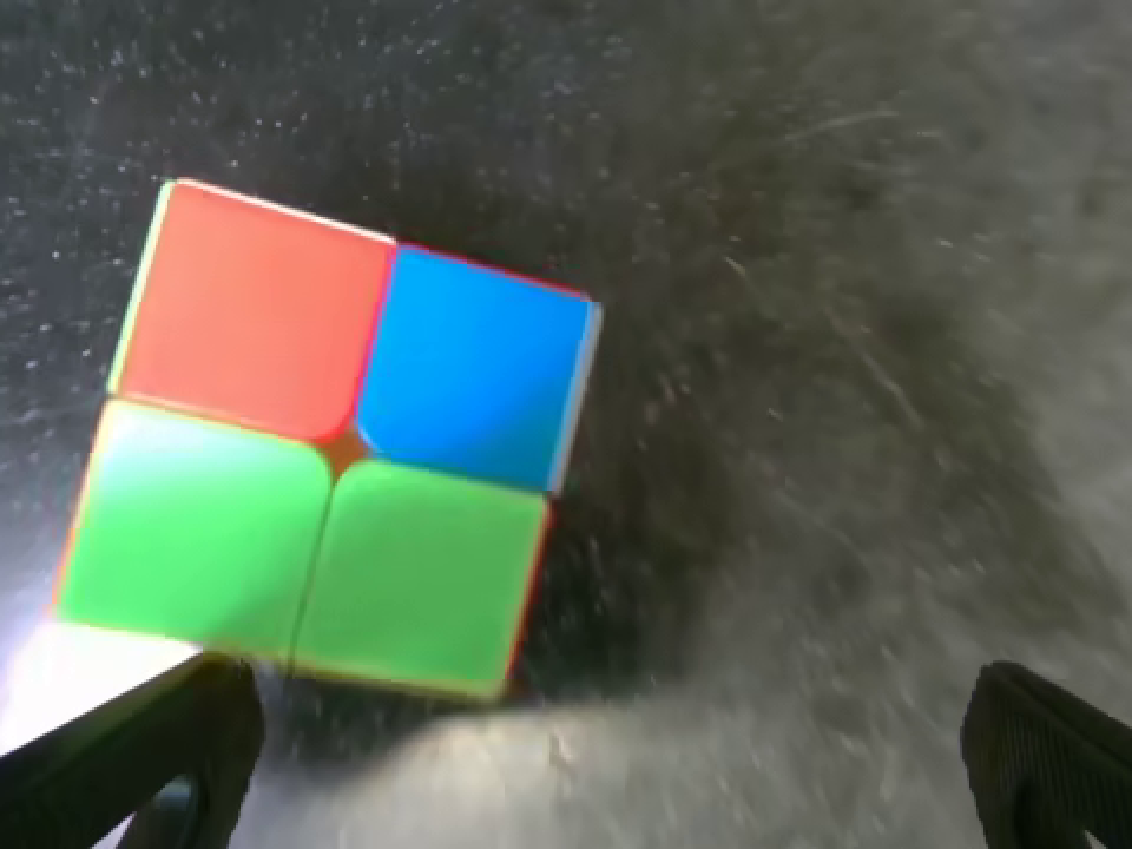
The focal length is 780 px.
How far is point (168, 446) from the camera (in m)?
0.091
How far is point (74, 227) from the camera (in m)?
0.127
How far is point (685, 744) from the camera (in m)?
0.155
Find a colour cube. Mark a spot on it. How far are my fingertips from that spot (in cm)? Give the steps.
Where the fingertips would meet: pixel (616, 669), depth ≈ 9.9 cm
Colour cube: pixel (347, 376), depth ≈ 9.6 cm
Forward = object depth - fingertip depth = 9.6 - 9.9 = -0.3 cm
Right of the fingertips ≈ -3.3 cm
Down from the fingertips ≈ -3.7 cm
Distance = √(forward² + right² + down²) = √((-0.3)² + (-3.3)² + (-3.7)²) = 5.0 cm
